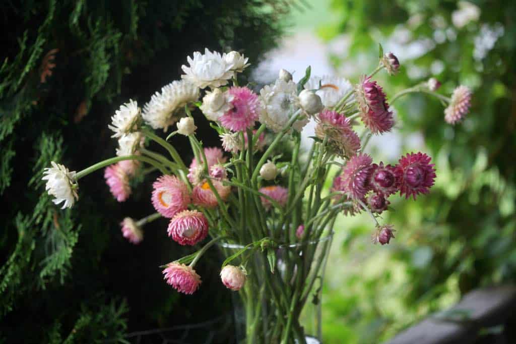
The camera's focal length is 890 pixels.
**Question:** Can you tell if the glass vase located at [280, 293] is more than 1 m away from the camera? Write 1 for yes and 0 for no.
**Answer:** 0

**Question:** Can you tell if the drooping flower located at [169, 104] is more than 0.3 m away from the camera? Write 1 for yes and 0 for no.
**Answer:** 1

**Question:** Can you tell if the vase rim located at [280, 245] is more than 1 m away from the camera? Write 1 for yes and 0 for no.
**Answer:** 0

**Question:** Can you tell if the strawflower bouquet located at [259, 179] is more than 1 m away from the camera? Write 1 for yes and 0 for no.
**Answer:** 0

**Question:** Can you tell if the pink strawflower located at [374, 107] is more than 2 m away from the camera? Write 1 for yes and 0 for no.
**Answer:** 0

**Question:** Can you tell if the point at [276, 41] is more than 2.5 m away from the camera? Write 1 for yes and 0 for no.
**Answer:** 0

